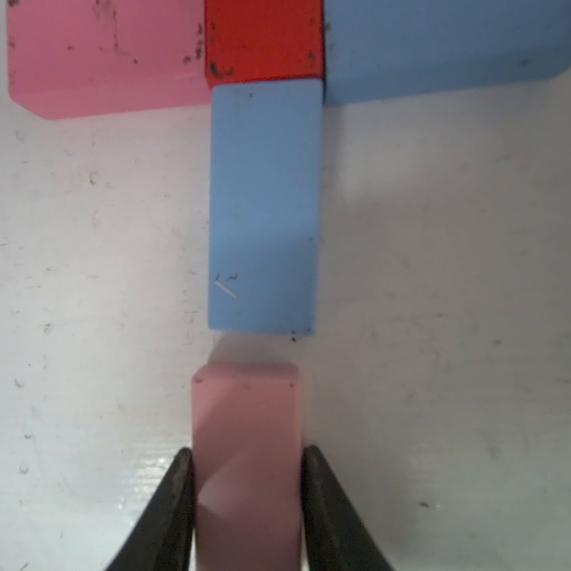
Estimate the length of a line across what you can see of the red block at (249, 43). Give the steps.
Real size ≈ 3.0 cm
Opposite edges: (205, 43), (323, 43)
Size in pixels = 323 − 205 = 118 px
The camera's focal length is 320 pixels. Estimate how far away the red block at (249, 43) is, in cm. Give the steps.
Distance = focal length × real size ÷ size in pixels = 320 × 3.0 ÷ 118 = 8.1 cm
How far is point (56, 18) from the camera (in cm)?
9.0
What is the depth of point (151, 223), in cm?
10.3
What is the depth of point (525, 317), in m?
0.09
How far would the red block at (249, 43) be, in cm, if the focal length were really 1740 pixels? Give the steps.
Distance = focal length × real size ÷ size in pixels = 1740 × 3.0 ÷ 118 = 44.2 cm
